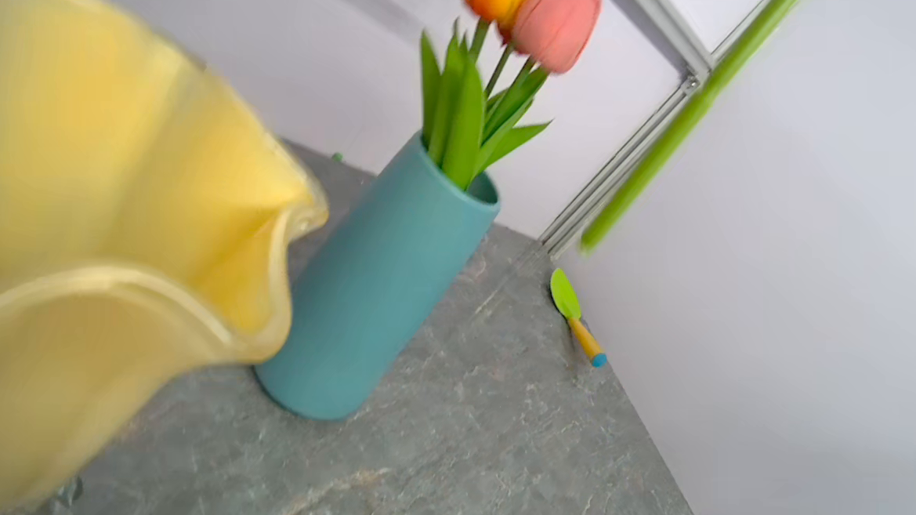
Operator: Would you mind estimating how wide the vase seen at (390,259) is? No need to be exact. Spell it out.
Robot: Eight centimetres.
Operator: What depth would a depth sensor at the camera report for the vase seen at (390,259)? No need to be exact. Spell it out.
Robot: Thirty-four centimetres.
